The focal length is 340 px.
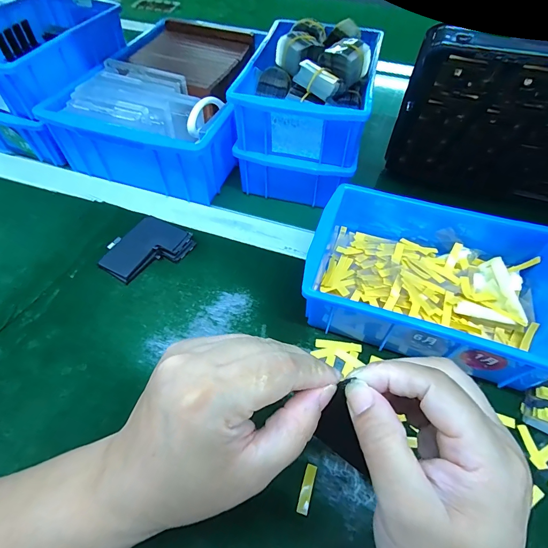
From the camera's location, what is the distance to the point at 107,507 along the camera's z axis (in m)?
0.15

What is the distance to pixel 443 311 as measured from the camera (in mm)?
291

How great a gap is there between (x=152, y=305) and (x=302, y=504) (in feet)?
0.67

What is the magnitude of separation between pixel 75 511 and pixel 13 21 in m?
0.58

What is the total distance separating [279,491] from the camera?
0.771 feet

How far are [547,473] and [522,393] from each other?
55 millimetres

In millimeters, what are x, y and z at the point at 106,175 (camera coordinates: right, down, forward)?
(-206, -122, 423)

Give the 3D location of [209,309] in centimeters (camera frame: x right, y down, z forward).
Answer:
(-6.0, 3.3, 32.1)

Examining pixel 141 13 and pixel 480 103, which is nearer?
pixel 480 103

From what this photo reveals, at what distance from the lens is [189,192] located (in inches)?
15.58

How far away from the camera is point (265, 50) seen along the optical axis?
1.249ft

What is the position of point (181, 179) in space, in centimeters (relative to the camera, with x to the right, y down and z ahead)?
(-10.3, -10.5, 38.4)

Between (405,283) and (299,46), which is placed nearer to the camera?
(405,283)

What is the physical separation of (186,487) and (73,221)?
340mm

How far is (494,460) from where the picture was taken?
133mm

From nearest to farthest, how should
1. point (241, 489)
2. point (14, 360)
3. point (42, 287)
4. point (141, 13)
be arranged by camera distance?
point (241, 489), point (14, 360), point (42, 287), point (141, 13)

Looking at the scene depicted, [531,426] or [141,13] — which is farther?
[141,13]

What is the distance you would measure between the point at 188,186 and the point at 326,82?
0.591 feet

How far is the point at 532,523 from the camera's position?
23.0 cm

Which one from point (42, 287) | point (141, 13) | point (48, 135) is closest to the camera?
point (42, 287)

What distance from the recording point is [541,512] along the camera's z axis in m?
0.23

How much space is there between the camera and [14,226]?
0.38m

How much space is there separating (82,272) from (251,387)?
10.96 inches
